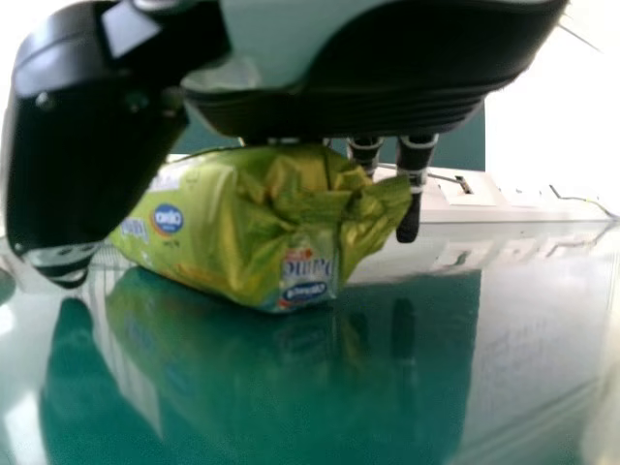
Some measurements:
camera to the spot at (560, 139) distance pls
[cm]
roughly 82.2 centimeters

Say whether the spot at (571, 144) is located less than 200 centimeters from the camera that shot this.
yes

Less than 140 centimeters from the camera: is that where the spot at (602, 208) is?
yes

If you measured straight from the spot at (602, 208) to the spot at (476, 158) with a ruler, what would you get (cm)?
roughly 36.4 centimeters

the depth at the spot at (476, 158) (cm)?
roughly 70.8 centimeters

Work out how far the spot at (565, 179) is from the camera's viewpoint. [cm]
roughly 81.1 centimeters

What depth would a depth sensor at the camera report for the spot at (570, 97) (cm)?
roughly 83.7 centimeters

What's the camera's distance to the spot at (509, 95) (cm)?
roughly 75.2 centimeters

